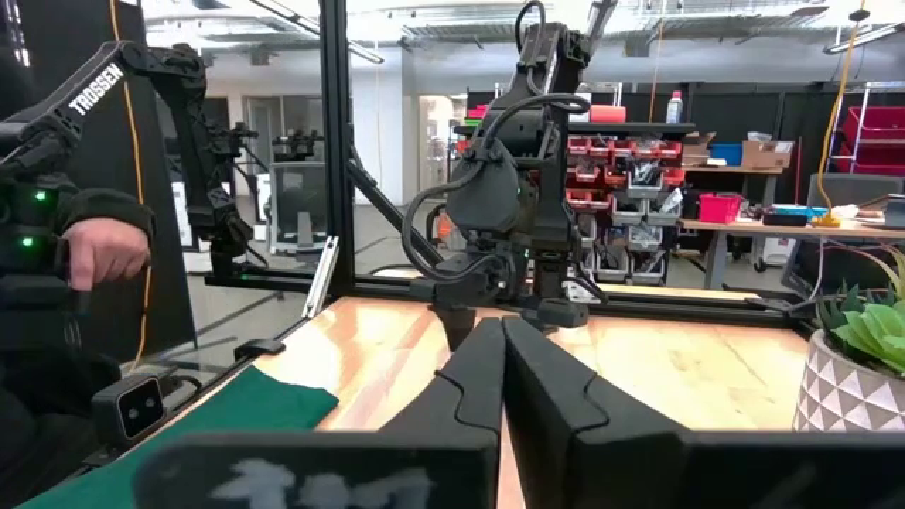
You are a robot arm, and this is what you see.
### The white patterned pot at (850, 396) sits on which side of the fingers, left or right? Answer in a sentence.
Horizontally, the white patterned pot at (850, 396) is offset from the gripper to the right.

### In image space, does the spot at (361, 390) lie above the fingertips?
No.

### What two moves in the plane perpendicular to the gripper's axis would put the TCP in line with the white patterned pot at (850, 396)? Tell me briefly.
It's 24.7cm right and 13.4cm down.

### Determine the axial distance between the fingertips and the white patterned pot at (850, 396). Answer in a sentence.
Counting only the direction the gripper points, the white patterned pot at (850, 396) is ahead of the jaw tips by 15.0cm.

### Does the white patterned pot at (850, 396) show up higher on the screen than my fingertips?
No.

